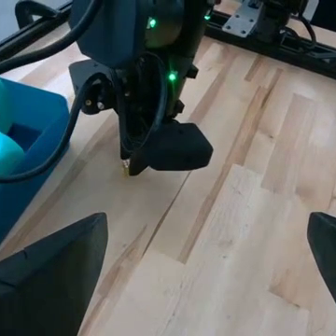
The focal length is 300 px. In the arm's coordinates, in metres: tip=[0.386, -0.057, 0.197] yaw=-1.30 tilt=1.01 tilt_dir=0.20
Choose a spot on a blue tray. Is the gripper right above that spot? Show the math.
Blue tray: at (45, 140)
Where the gripper would land: (169, 331)
Offset right in the picture ~ -0.145 m
Offset up in the picture ~ 0.174 m
Picture right, in the arm's axes = (cos(yaw), sin(yaw)) = (cos(-1.30), sin(-1.30)) = (0.267, -0.964)
Picture up, in the arm's axes = (-sin(yaw), cos(yaw)) = (0.964, 0.267)
Move = offset right * picture right + offset up * picture up = -0.145 * (0.267, -0.964) + 0.174 * (0.964, 0.267) = (0.129, 0.186) m
Goal = tip + move = (0.386, -0.057) + (0.129, 0.186) = (0.515, 0.129) m
Length of the move = sqrt(0.129**2 + 0.186**2) = 0.226 m
Lined up (within 0.02 m)? 0.226 >= 0.02, so no
